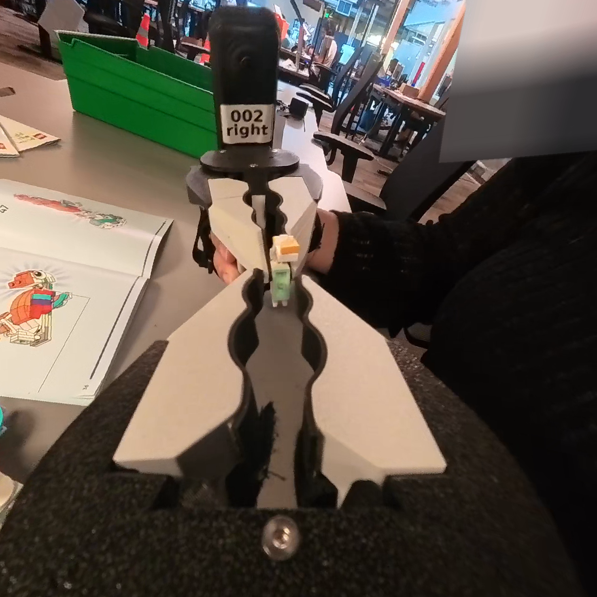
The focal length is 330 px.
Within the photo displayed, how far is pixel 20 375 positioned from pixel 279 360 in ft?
0.565

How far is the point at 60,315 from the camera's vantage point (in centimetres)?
21.6

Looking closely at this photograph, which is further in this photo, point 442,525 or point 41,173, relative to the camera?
point 41,173

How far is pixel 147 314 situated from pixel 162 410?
0.205m

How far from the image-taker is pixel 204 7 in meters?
4.656

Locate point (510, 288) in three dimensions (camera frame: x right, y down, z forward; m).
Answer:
(0.156, -0.006, 0.255)

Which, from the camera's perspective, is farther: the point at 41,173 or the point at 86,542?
the point at 41,173

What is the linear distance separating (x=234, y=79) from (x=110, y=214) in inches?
7.35

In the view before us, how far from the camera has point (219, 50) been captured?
8.19 inches

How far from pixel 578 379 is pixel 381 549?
199mm

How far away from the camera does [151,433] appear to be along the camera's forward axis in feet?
0.216

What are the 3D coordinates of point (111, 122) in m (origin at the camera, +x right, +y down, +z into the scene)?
(-0.313, -0.290, 0.533)

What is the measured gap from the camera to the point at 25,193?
0.293 meters

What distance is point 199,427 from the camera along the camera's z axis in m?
0.068

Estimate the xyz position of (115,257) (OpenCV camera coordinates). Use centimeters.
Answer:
(-16.3, -3.5, 27.7)

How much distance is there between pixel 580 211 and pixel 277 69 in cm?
23.3

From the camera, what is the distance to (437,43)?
17.391 ft

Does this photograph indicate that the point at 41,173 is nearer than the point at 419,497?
No

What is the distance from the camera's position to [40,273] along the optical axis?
23.4 cm

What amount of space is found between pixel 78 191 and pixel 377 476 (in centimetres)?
42.4

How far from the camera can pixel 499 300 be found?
257mm
